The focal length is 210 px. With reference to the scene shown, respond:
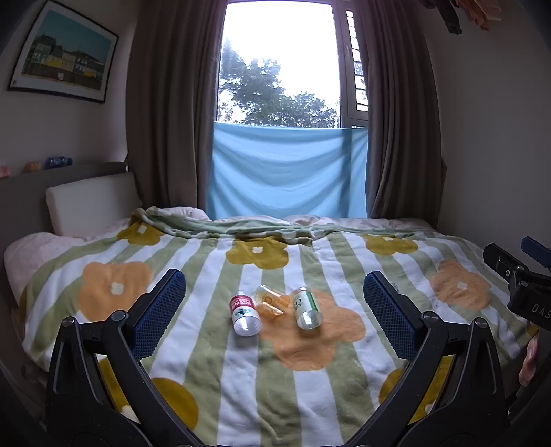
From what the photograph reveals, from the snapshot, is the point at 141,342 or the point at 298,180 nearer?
the point at 141,342

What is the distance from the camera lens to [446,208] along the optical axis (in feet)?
3.536

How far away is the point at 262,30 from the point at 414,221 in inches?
66.20

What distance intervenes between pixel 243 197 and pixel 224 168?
0.762ft

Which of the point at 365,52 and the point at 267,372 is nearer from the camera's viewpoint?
the point at 267,372

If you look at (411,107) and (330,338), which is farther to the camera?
(411,107)

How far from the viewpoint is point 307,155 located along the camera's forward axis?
131.6cm

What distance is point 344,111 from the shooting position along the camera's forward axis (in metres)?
1.262

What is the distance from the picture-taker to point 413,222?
1108mm

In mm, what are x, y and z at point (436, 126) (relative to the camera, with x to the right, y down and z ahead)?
(1083, -570, 1038)

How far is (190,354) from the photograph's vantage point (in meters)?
0.333

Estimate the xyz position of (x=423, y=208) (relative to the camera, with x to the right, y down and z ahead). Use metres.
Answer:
(1.022, -0.015, 1.210)

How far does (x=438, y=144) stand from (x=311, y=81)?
0.966 metres

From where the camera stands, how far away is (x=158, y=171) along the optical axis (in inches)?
44.70

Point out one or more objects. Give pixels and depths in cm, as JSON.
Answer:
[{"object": "flowered blanket", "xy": [213, 371], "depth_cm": 30.1}]

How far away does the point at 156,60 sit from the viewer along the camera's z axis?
3.081 feet

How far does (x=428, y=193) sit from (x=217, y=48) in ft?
5.466

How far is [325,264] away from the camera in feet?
2.359
